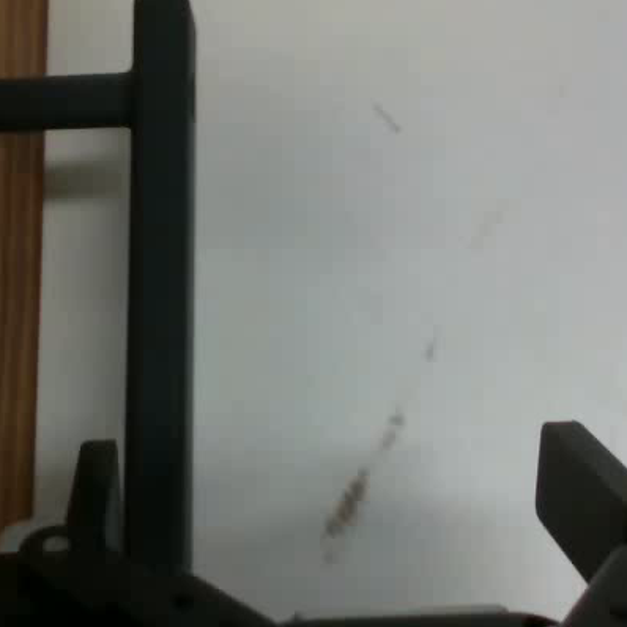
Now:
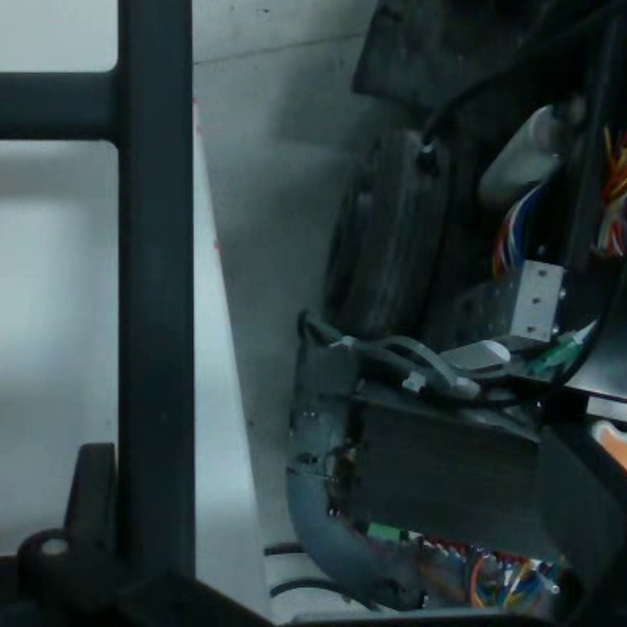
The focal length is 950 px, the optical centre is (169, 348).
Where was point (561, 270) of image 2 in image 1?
out of view
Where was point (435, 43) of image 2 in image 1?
out of view
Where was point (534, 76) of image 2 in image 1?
out of view
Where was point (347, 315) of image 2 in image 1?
out of view
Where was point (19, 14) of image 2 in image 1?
out of view
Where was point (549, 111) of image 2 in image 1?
out of view
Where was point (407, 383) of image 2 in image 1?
out of view
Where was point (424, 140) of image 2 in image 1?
out of view
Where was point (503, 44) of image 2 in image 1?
out of view
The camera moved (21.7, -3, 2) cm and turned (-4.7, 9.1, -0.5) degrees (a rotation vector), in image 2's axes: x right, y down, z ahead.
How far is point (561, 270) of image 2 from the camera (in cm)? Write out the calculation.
In image 1: out of view, so can't triangulate
Depth ≈ 48.4 cm
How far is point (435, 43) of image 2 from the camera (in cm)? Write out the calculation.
In image 1: out of view, so can't triangulate
Depth ≈ 64.0 cm
